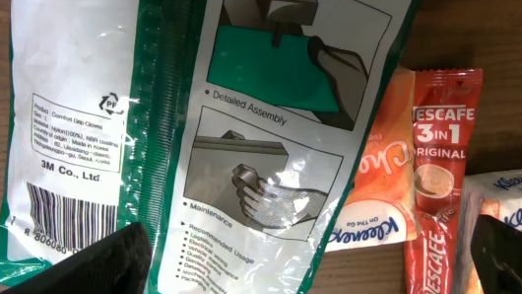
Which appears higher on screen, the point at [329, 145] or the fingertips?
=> In the 2D image, the point at [329, 145] appears higher than the fingertips.
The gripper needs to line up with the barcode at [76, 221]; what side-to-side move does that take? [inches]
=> Around 3.6 in to the left.
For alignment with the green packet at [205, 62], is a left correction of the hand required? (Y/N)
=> Y
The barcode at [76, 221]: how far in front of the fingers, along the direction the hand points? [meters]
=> That'd be 0.029 m.
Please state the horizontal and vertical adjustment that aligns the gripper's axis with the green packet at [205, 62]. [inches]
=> It's 1.2 in to the left and 1.9 in up in the gripper's frame.
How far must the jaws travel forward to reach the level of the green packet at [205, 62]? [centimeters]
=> I'd say 2.9 cm.
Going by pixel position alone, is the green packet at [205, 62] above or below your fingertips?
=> The green packet at [205, 62] appears above the fingertips in the photo.
